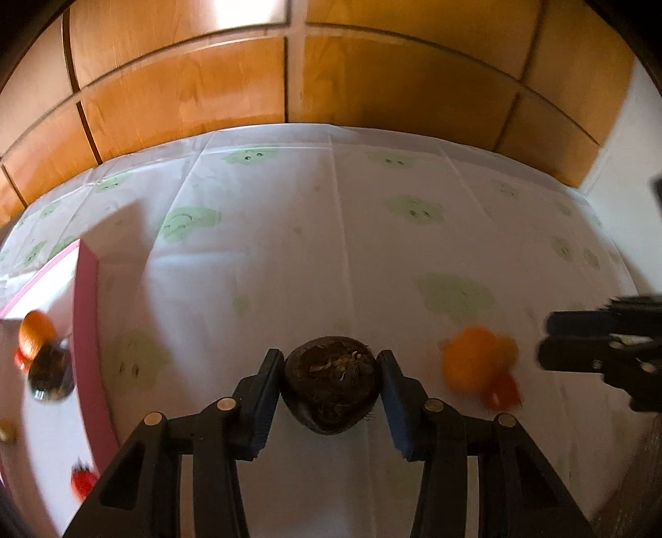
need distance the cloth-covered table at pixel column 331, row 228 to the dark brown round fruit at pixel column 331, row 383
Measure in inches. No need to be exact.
5
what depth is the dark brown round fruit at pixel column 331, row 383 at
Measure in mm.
94
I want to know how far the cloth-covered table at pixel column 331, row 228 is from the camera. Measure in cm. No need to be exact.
20
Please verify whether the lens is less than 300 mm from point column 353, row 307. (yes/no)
yes
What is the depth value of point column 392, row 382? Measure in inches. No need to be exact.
4
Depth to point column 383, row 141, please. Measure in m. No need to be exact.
0.30
